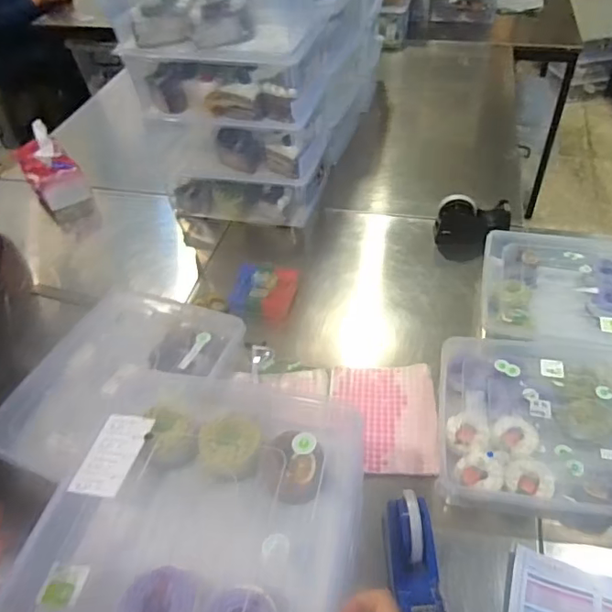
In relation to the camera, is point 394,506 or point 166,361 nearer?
point 394,506

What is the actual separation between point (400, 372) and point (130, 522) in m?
0.504

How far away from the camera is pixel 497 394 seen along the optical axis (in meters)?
0.763

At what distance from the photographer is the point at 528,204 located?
7.359ft

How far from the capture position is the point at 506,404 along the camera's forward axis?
75.7 cm

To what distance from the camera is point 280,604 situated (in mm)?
472

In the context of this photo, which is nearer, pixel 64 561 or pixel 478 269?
pixel 64 561

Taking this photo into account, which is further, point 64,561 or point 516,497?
point 516,497

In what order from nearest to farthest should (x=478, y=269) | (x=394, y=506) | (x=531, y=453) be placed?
(x=394, y=506), (x=531, y=453), (x=478, y=269)

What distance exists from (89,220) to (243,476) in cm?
98.8

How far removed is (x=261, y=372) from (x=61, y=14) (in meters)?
2.084

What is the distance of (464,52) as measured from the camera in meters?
2.035

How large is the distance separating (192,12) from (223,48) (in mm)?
75

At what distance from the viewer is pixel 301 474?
1.744ft

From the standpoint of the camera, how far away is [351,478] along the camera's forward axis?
557 millimetres

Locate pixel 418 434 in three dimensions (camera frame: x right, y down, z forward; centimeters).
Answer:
(18.0, 20.5, 80.2)

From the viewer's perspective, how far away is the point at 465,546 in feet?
2.250

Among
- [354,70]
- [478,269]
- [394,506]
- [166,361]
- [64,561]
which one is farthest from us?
[354,70]

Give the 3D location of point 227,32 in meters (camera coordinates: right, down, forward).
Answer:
(-0.135, -0.491, 1.005)

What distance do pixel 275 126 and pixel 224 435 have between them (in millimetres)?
685

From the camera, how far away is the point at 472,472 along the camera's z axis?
69.8 centimetres

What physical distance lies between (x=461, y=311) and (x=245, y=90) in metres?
0.586

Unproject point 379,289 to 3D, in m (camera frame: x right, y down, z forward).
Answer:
(0.157, -0.030, 1.076)
